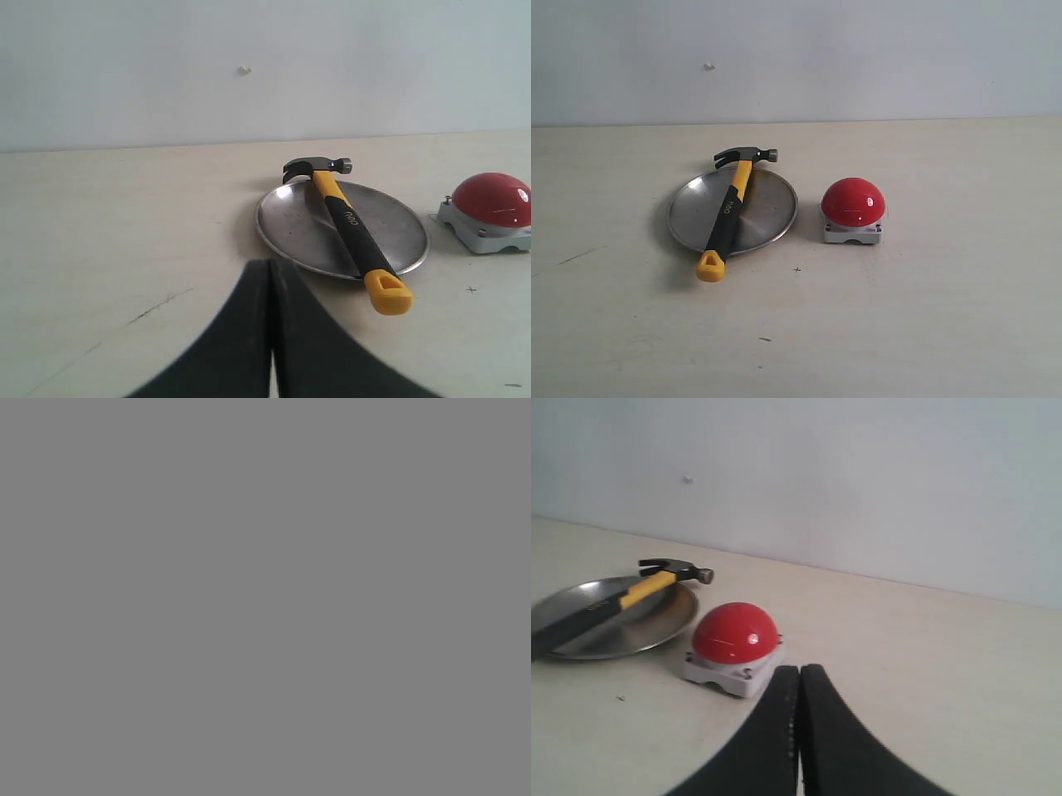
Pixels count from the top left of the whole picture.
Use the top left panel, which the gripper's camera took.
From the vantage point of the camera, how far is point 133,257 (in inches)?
17.16

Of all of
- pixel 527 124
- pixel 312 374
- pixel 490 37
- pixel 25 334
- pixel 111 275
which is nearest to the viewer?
pixel 312 374

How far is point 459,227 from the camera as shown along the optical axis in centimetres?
49.3

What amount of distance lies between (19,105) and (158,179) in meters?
0.235

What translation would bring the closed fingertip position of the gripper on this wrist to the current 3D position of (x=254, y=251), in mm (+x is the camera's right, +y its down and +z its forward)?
(-13, 47, 338)

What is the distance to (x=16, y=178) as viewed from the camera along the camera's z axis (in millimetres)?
570

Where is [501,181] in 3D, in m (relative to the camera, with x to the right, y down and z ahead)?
(0.274, 0.001, 0.477)

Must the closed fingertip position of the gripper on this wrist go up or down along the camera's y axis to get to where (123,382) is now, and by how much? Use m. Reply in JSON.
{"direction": "down", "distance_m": 0.121}

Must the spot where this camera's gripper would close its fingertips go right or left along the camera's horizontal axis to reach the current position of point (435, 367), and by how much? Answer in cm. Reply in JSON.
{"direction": "right", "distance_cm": 13.9}

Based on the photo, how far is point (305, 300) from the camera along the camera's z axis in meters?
0.091

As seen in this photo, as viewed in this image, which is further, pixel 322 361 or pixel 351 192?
pixel 351 192

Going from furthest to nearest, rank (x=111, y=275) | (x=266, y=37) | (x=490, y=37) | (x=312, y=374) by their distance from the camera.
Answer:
(x=490, y=37) → (x=266, y=37) → (x=111, y=275) → (x=312, y=374)

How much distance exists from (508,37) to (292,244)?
571 millimetres

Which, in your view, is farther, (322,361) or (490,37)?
(490,37)

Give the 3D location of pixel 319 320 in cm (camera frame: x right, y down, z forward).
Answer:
(1.1, 2.8, 8.2)

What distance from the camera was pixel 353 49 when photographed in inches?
26.47

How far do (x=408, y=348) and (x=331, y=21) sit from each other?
486mm

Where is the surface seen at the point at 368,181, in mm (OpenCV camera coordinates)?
(156, 1, 615)

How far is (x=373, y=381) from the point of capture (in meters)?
0.061

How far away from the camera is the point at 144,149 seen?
0.674 metres

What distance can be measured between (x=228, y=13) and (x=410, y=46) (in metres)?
0.311

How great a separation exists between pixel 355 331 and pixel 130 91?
1.557 feet

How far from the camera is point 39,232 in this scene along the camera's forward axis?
46.7cm

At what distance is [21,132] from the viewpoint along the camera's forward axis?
629 millimetres

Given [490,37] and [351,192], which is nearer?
[351,192]

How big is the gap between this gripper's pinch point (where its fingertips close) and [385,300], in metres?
0.249

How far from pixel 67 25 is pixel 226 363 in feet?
2.006
